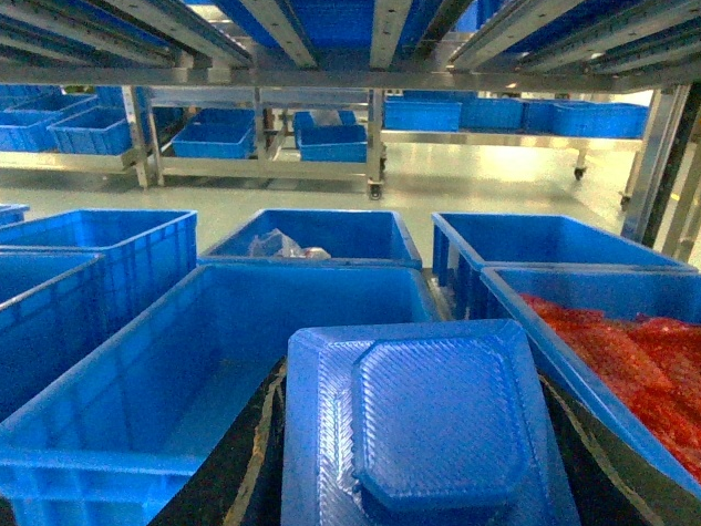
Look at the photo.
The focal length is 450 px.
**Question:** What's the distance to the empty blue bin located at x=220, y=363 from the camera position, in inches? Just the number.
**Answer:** 27

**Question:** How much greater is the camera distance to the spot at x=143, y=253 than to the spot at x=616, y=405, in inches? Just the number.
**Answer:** 21

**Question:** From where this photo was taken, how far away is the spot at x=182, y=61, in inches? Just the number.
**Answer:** 37

